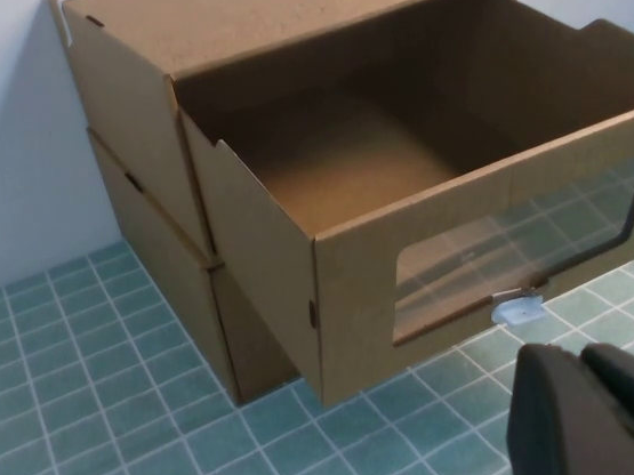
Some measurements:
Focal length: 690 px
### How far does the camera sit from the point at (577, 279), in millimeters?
The camera is 482 mm from the point at (577, 279).

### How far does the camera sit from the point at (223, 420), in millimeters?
The camera is 559 mm from the point at (223, 420).

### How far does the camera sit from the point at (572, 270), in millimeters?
The camera is 472 mm from the point at (572, 270).

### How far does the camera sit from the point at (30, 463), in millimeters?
The camera is 545 mm from the point at (30, 463).

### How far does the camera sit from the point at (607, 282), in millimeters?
The camera is 661 mm from the point at (607, 282).

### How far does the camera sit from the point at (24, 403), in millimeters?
The camera is 605 mm from the point at (24, 403).

